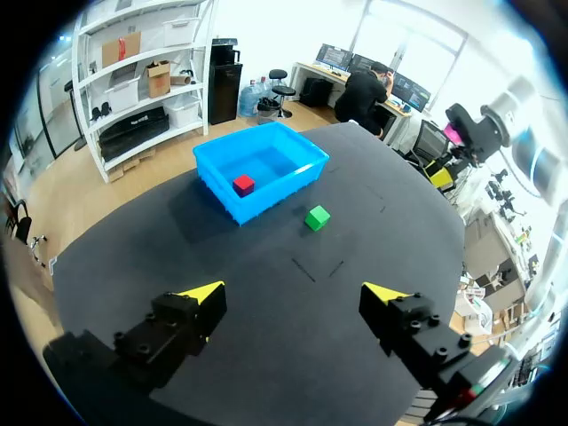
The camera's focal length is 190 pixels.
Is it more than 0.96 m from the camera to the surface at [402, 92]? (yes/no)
Yes
